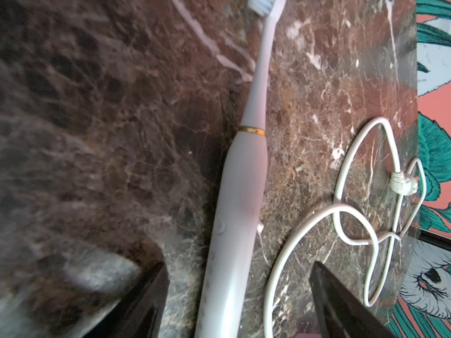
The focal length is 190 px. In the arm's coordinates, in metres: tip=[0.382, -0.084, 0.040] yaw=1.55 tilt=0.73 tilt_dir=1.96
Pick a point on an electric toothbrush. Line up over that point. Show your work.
Electric toothbrush: pixel (245, 166)
Spot straight below the gripper: (235, 269)
Offset right in the picture ≈ 0.006 m
Offset up in the picture ≈ 0.050 m
Picture right, in the arm's axes = (cos(yaw), sin(yaw)) = (cos(1.55), sin(1.55)) = (0.021, 1.000)
Picture up, in the arm's axes = (-sin(yaw), cos(yaw)) = (-1.000, 0.021)
Move = offset right · picture right + offset up · picture up = 0.006 · (0.021, 1.000) + 0.050 · (-1.000, 0.021) = (-0.050, 0.007) m
Goal = tip + move = (0.382, -0.084) + (-0.050, 0.007) = (0.332, -0.077) m
Distance to move = √((-0.050)² + 0.007²) = 0.050 m
Lined up to begin with (within 0.02 m)? 0.050 ≥ 0.02, so no
